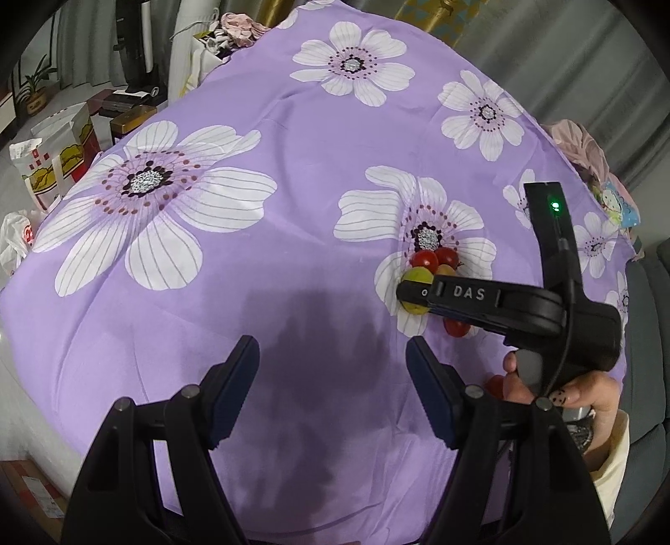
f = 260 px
| the surface at (254, 464) depth (from camera) | 120 millimetres |
| larger camera distance the surface at (375, 400) or the surface at (500, 315) | the surface at (375, 400) |
| the surface at (315, 217) depth | 242 millimetres |
